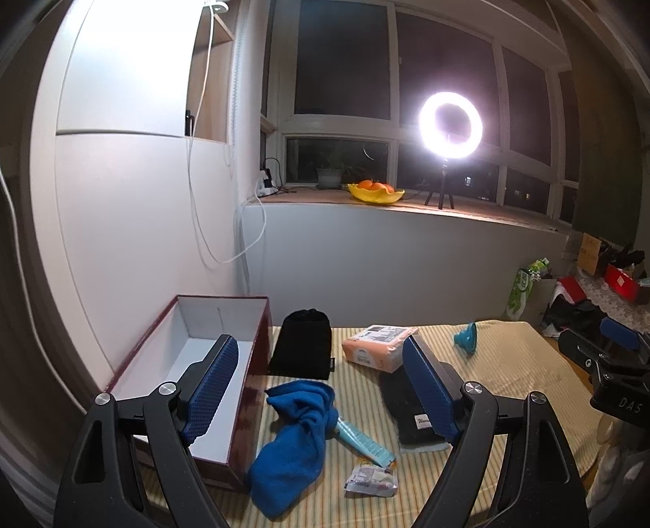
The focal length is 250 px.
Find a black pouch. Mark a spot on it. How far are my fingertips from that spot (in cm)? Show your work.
Where the fingertips would meet: at (320, 335), depth ≈ 13.1 cm
Black pouch: at (302, 345), depth ≈ 43.3 cm
Forward = object depth − fingertip depth = 43.3 − 13.1 = 30.2 cm
Right of the fingertips ≈ -3.2 cm
Down from the fingertips ≈ 9.9 cm
Distance = √(forward² + right² + down²) = √(30.2² + (-3.2)² + 9.9²) = 31.9 cm
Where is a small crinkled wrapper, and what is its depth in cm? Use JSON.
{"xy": [371, 481], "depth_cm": 20.3}
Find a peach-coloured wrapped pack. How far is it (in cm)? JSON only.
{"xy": [375, 345], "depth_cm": 36.4}
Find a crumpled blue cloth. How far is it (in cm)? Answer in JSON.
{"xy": [292, 438], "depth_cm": 24.7}
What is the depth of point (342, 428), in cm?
27.6
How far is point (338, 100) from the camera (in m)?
1.250
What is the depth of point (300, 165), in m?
1.422
